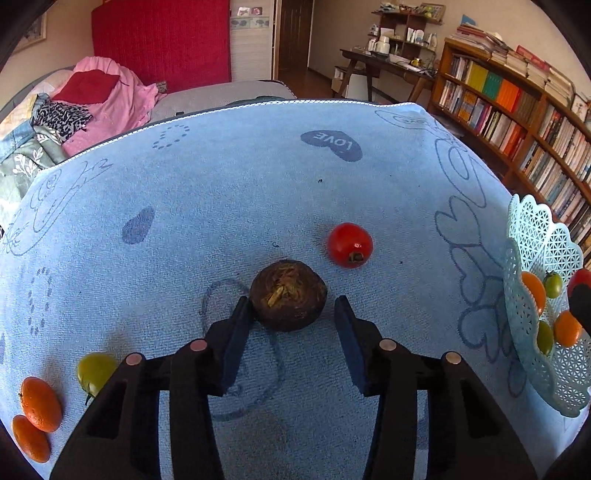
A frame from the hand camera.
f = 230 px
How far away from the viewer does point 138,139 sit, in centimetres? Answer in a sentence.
In camera coordinates, point 138,139 has a depth of 24.6 cm.
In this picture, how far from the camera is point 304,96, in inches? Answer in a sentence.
Measured from the camera, point 304,96 is 98.0 in away.
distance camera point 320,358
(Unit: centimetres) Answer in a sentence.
The z-distance from the camera to point 320,358 is 11.1 cm.
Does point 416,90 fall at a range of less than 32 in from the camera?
no
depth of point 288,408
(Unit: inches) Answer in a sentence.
The range from the camera to point 288,408 is 3.7 in.
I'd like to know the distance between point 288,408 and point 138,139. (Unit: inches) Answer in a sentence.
Measured in 3D, the distance from point 288,408 to point 138,139 is 14.0 in.
